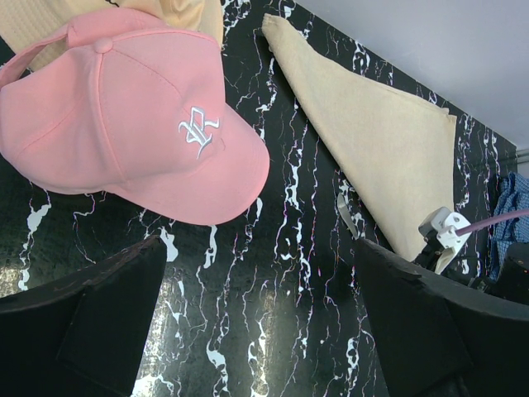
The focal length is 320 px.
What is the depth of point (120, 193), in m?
0.318
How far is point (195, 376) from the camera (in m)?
0.357
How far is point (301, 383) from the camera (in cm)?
42.5
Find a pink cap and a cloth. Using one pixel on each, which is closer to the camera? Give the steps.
Pink cap: pixel (127, 117), depth ≈ 25.2 cm
Cloth: pixel (390, 140), depth ≈ 58.0 cm
Depths: 25.2 < 58.0
Answer: pink cap
